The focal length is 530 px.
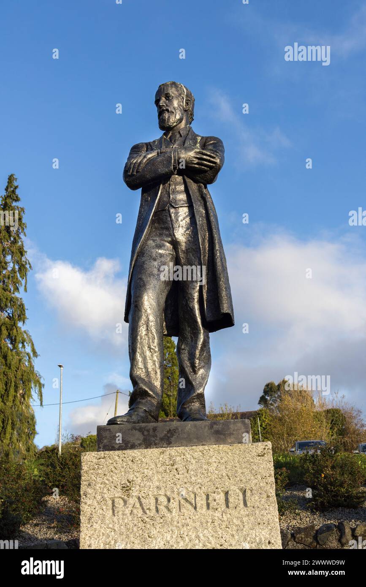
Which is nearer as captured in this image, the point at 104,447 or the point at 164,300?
the point at 104,447

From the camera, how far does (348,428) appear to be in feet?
118

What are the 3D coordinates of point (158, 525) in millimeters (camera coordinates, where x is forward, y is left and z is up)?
(3361, 158, -1466)

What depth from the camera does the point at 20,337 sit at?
24188 millimetres

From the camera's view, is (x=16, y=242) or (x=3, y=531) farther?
(x=16, y=242)

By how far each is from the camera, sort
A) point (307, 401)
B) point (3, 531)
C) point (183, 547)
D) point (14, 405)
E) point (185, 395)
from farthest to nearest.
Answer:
1. point (307, 401)
2. point (14, 405)
3. point (3, 531)
4. point (185, 395)
5. point (183, 547)

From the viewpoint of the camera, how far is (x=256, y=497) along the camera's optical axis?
3.40 meters

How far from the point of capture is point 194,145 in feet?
15.8

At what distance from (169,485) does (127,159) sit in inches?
111

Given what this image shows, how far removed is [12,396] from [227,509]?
21.2 m

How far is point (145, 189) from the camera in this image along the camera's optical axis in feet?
15.7

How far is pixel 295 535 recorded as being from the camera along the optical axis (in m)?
9.05

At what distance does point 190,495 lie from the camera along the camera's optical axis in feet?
11.2

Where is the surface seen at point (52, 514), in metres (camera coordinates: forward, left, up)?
(11.76, 2.90, -4.89)

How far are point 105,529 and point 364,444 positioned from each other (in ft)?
97.5

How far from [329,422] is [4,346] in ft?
59.9

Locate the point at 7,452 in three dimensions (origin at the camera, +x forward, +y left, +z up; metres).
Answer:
(21.75, 7.18, -6.50)

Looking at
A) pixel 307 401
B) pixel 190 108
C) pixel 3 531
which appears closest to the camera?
pixel 190 108

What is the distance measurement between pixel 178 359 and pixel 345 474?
8.73 metres

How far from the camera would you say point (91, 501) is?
3443 mm

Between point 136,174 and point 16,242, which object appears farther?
point 16,242

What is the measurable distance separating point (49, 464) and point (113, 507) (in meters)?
11.0

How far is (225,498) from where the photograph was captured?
3.42 meters
